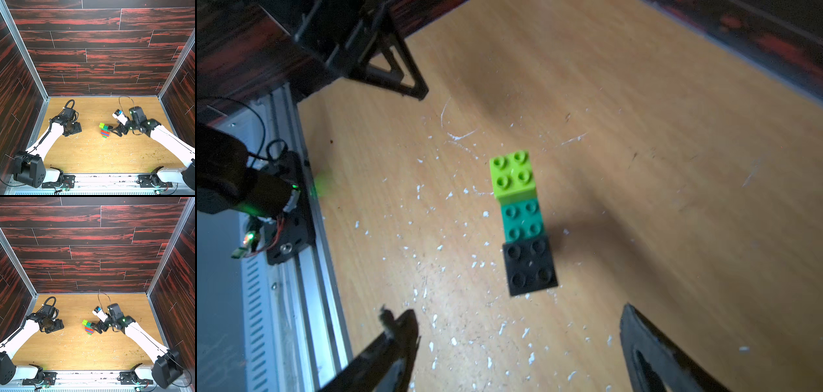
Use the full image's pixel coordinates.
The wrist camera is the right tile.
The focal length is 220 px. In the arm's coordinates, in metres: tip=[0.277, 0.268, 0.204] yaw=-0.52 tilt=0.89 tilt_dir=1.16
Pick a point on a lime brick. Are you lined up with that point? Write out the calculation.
Lime brick: at (514, 176)
Where the gripper would land, going straight down: (534, 305)
Offset right in the image ~ -0.007 m
Offset up in the image ~ 0.086 m
Image right, in the arm's axes = (cos(yaw), sin(yaw)) = (cos(-0.52), sin(-0.52)) = (0.868, -0.497)
Image up, in the arm's axes = (-sin(yaw), cos(yaw)) = (0.497, 0.868)
Move = offset right * image right + offset up * image up = -0.007 * (0.868, -0.497) + 0.086 * (0.497, 0.868) = (0.037, 0.078) m
New position = tip + move = (0.277, 0.268) + (0.037, 0.078) = (0.314, 0.346) m
Distance to move = sqrt(0.037**2 + 0.078**2) = 0.086 m
Lined up (within 0.02 m)? 0.086 >= 0.02, so no
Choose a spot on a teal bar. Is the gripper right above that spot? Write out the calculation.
Teal bar: at (523, 219)
Where the gripper would land, going straight down: (534, 305)
Offset right in the image ~ 0.000 m
Offset up in the image ~ 0.059 m
Image right, in the arm's axes = (cos(yaw), sin(yaw)) = (cos(-0.52), sin(-0.52)) = (0.868, -0.497)
Image up, in the arm's axes = (-sin(yaw), cos(yaw)) = (0.497, 0.868)
Move = offset right * image right + offset up * image up = 0.000 * (0.868, -0.497) + 0.059 * (0.497, 0.868) = (0.029, 0.051) m
New position = tip + move = (0.277, 0.268) + (0.029, 0.051) = (0.306, 0.319) m
Distance to move = sqrt(0.029**2 + 0.051**2) = 0.059 m
Lined up (within 0.02 m)? 0.059 >= 0.02, so no
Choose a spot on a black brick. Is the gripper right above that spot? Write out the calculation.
Black brick: at (530, 266)
Where the gripper would land, going straight down: (534, 305)
Offset right in the image ~ 0.005 m
Offset up in the image ~ 0.025 m
Image right, in the arm's axes = (cos(yaw), sin(yaw)) = (cos(-0.52), sin(-0.52)) = (0.868, -0.497)
Image up, in the arm's axes = (-sin(yaw), cos(yaw)) = (0.497, 0.868)
Move = offset right * image right + offset up * image up = 0.005 * (0.868, -0.497) + 0.025 * (0.497, 0.868) = (0.017, 0.019) m
New position = tip + move = (0.277, 0.268) + (0.017, 0.019) = (0.294, 0.287) m
Distance to move = sqrt(0.017**2 + 0.019**2) = 0.025 m
Lined up (within 0.02 m)? 0.025 >= 0.02, so no
